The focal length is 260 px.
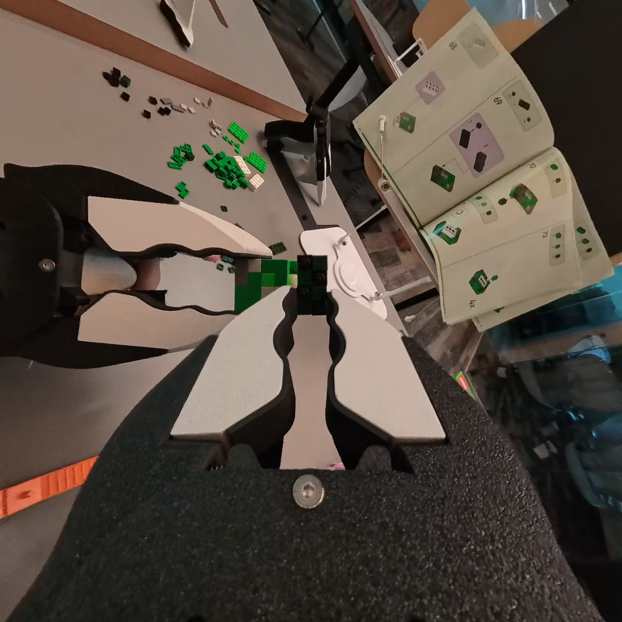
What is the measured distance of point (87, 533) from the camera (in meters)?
0.047

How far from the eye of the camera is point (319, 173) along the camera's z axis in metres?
0.504

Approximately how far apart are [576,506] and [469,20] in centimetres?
368.8

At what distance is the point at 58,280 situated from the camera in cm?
12.4

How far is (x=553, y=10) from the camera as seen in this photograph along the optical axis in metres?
2.598

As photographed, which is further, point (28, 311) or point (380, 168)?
point (380, 168)

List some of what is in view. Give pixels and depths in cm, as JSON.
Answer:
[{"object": "grey table", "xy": [67, 387], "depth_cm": 21.0}, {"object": "booklet", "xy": [471, 188], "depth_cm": 35.0}]

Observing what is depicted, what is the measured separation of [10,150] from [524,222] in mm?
558

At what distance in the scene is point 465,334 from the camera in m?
2.912

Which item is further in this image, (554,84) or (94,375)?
(554,84)

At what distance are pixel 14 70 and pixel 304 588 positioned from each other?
474mm

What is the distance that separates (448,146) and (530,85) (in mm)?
95

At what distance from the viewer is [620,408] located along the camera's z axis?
2301mm

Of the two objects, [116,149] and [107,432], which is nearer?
[107,432]

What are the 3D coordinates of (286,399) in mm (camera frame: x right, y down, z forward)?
(-7, 24, 72)

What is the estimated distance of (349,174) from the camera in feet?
7.754

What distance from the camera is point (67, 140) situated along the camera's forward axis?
27.6 centimetres

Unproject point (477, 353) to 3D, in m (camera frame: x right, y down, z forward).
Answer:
(1.853, 0.474, 2.906)
